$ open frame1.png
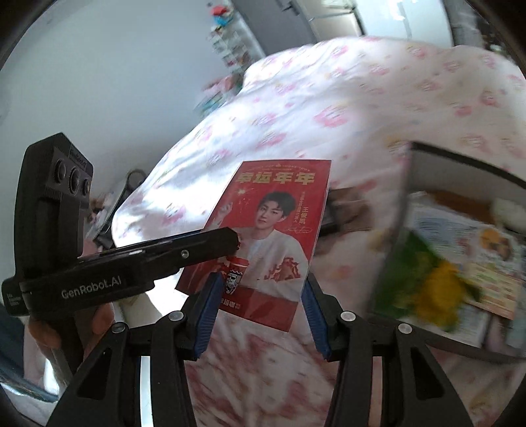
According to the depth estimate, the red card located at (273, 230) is 13.1 centimeters from the camera.
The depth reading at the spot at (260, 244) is 12.7 centimeters.
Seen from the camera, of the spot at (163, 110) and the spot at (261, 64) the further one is the spot at (163, 110).
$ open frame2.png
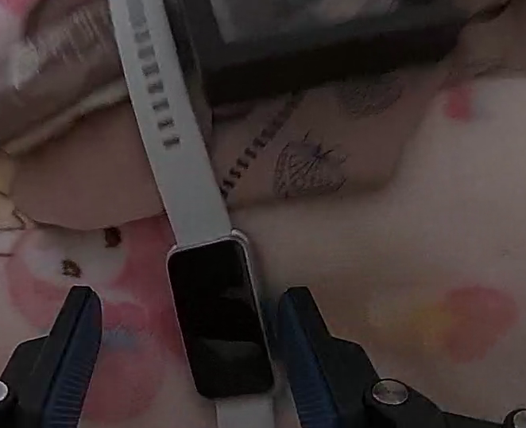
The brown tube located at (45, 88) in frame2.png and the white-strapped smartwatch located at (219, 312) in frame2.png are 7.8 centimeters apart.
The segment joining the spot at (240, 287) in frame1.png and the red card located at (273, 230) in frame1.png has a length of 4.2 centimeters.
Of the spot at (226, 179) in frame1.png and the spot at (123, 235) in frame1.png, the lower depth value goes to the spot at (226, 179) in frame1.png.
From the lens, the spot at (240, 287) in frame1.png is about 11.7 centimeters away.
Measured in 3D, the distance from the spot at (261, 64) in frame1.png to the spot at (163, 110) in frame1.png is 137.5 centimeters.
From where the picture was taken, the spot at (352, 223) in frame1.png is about 29.9 centimeters away.
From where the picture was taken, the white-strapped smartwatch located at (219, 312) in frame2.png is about 11.2 centimeters away.
